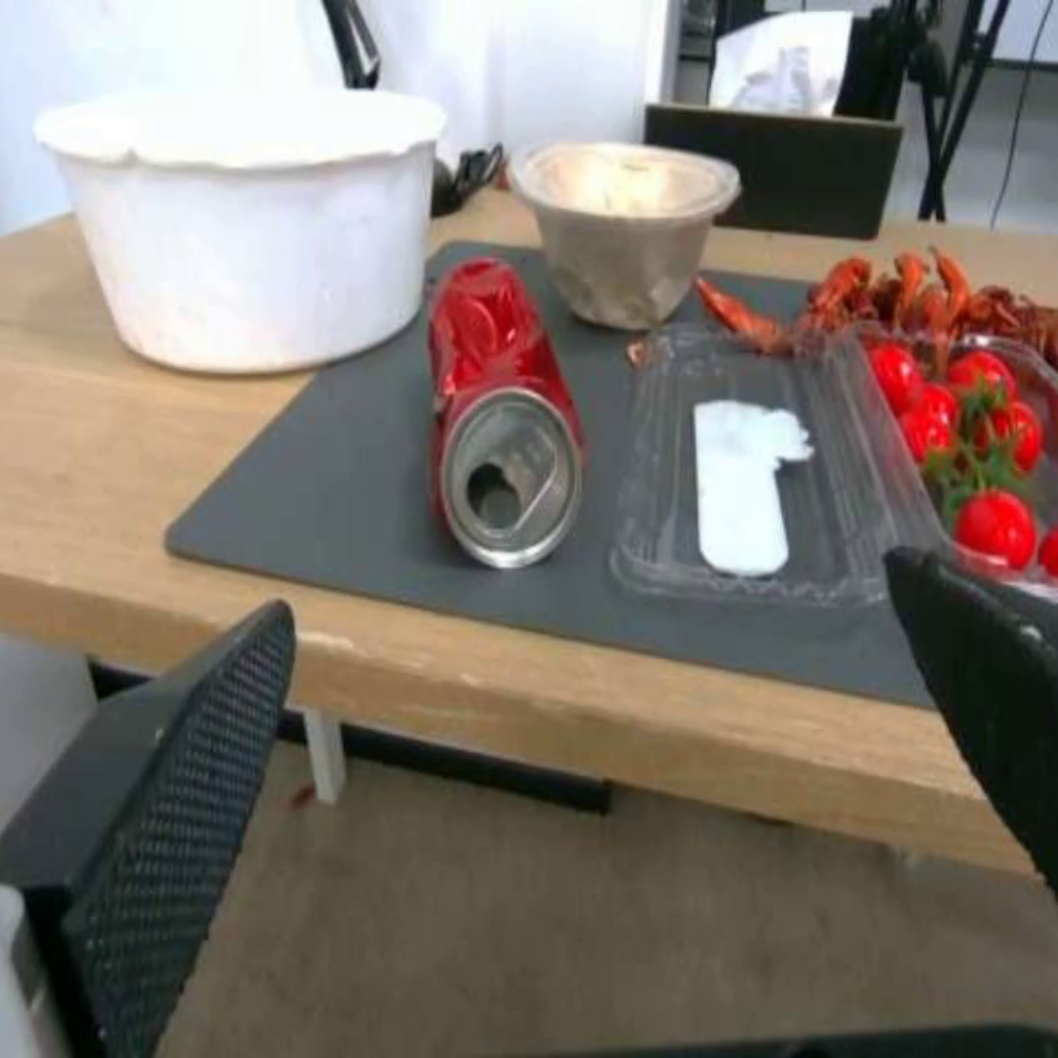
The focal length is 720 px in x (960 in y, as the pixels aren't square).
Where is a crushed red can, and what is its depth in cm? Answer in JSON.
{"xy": [509, 443], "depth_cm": 26.5}
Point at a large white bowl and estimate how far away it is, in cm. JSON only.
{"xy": [254, 229], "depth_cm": 35.9}
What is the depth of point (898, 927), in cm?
104.5
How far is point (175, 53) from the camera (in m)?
0.83
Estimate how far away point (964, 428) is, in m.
0.33
